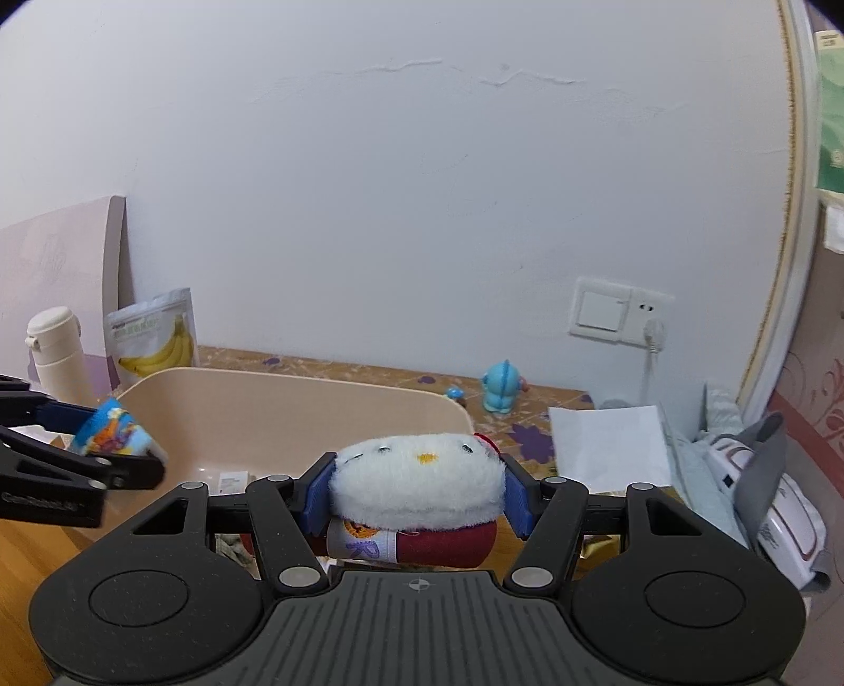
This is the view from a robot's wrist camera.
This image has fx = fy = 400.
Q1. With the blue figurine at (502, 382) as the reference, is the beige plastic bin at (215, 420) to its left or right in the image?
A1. left

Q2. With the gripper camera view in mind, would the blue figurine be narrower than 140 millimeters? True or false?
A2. true

